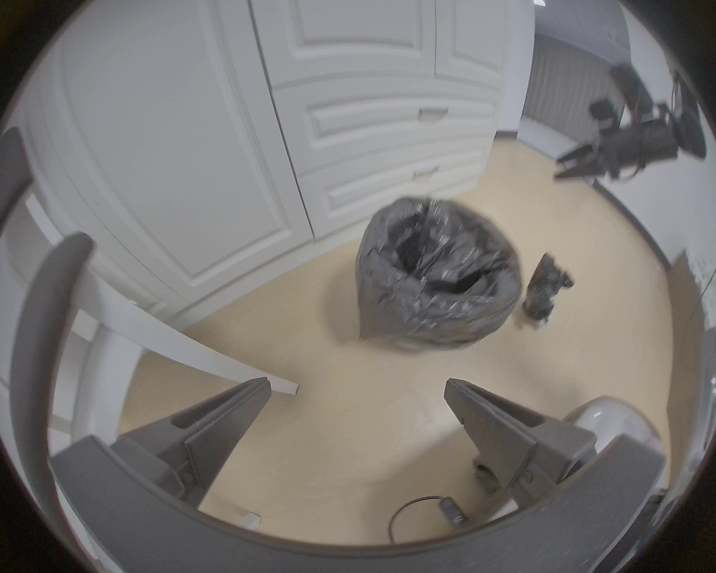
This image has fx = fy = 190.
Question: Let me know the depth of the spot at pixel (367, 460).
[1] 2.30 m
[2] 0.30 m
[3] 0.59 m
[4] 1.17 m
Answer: 2

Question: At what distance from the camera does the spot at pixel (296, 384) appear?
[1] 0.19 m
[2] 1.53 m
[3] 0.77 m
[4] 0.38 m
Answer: 4

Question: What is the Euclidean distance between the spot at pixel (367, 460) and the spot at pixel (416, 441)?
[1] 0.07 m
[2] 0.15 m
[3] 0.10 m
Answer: 3

